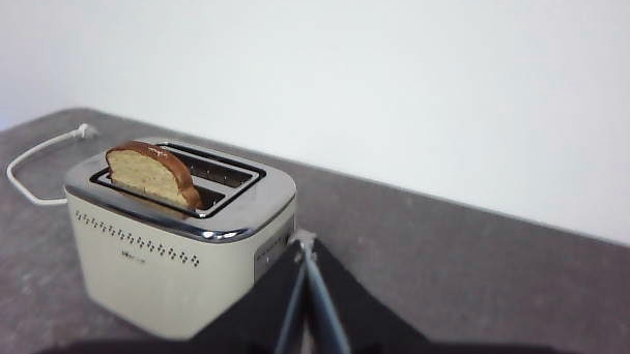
### Camera-to-toaster seen at (179, 230) range?
17.4in.

### To center the gripper on the toaster seen at (179, 230), go left or right?
Left.

